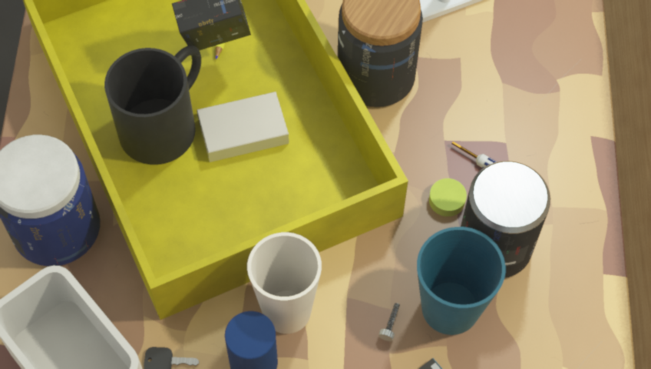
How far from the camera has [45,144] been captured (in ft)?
3.632

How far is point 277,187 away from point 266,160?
3.3 centimetres

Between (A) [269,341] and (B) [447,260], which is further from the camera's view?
(B) [447,260]

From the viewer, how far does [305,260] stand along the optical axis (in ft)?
3.611

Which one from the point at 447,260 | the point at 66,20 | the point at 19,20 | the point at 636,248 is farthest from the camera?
the point at 19,20

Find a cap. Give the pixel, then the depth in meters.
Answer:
[447,197], 1.200 meters

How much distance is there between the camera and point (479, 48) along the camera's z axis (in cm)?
130.1

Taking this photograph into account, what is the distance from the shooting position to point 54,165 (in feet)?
3.599

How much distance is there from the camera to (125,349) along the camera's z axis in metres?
1.061

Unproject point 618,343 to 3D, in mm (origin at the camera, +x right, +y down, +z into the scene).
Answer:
(277, 150, 1143)

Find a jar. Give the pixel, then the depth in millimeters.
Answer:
(380, 48), 1168 millimeters

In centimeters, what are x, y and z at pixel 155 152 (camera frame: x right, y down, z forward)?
(-17.0, -3.2, 120.5)

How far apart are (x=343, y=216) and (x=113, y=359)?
0.832 feet

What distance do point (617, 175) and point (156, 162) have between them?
0.468 m

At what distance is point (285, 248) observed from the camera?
109.6cm

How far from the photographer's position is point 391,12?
3.831 ft

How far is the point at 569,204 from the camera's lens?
3.978 feet

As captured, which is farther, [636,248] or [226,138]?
[636,248]

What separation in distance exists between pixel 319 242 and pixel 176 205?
6.02 inches
